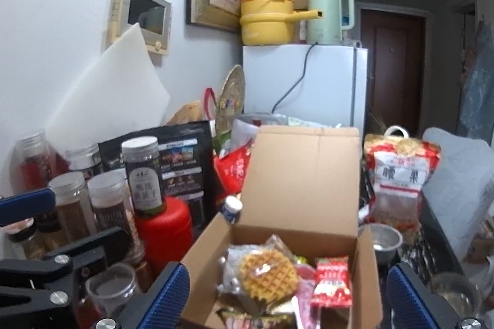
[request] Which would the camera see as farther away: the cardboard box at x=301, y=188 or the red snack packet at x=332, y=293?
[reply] Probably the cardboard box.
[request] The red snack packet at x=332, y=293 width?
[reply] 5.2 centimetres wide.
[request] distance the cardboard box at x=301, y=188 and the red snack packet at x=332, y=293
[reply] About 22.2 centimetres.
